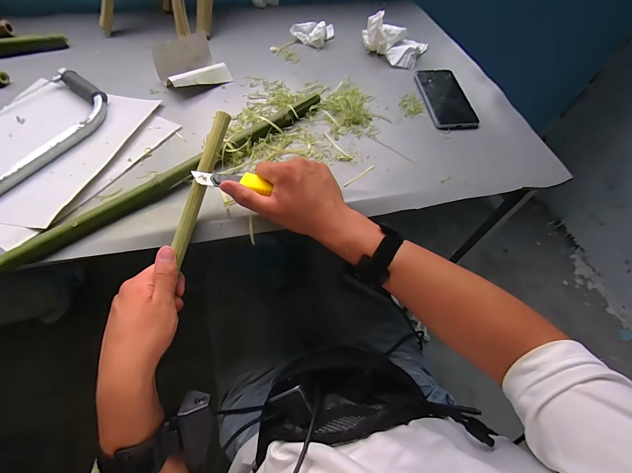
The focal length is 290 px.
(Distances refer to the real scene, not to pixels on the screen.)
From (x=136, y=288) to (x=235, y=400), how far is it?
28.3 centimetres

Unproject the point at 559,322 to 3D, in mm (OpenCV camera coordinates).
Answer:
(1125, 396, 1358)

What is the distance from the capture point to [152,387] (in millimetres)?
281

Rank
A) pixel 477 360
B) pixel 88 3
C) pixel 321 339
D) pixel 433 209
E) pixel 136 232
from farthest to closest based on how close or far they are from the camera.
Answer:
pixel 433 209 → pixel 88 3 → pixel 321 339 → pixel 136 232 → pixel 477 360

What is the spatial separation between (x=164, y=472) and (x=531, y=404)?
1.112 ft

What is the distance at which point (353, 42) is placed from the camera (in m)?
0.634

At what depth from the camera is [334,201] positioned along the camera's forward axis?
0.348m

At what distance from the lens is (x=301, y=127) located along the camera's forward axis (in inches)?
19.00

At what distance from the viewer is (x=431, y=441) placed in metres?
0.313

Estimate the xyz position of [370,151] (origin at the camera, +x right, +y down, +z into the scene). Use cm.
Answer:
(8.5, -13.3, 45.9)

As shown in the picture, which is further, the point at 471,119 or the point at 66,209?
the point at 471,119

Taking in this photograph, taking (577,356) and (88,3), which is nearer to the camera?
(577,356)

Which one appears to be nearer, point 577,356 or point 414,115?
point 577,356

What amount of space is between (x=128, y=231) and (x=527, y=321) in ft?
1.464

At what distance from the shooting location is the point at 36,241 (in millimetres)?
326

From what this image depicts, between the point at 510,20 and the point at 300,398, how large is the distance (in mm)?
1801

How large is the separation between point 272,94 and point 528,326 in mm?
506

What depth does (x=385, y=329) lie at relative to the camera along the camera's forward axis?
0.539m

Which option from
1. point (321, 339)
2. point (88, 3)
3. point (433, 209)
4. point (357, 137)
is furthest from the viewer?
point (433, 209)

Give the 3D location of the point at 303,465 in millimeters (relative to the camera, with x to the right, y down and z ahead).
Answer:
(-14, 248, 317)

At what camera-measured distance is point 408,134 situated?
1.579 ft

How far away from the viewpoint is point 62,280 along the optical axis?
3.314 ft

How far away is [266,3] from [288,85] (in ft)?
1.044
